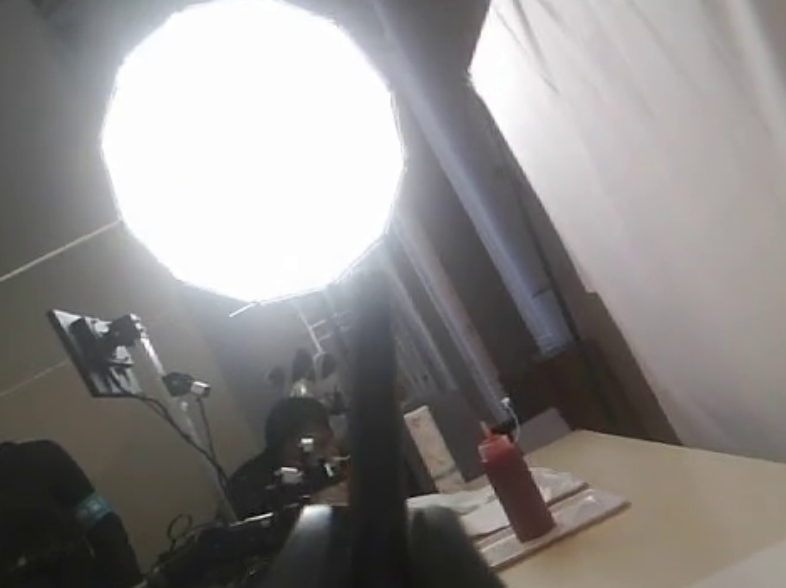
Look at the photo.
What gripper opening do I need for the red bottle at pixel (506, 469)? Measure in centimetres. About 6.6 cm, judging by the image.
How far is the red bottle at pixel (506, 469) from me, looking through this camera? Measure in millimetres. About 1364 mm from the camera.
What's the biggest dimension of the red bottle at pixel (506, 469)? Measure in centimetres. around 18.1 cm
